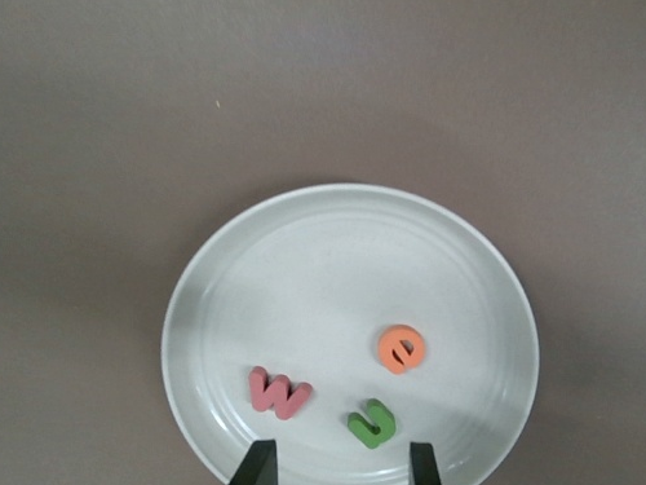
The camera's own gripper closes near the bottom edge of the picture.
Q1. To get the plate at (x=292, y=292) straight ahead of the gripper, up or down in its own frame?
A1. up

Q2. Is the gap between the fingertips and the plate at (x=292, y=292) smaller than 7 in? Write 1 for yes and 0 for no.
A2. 1

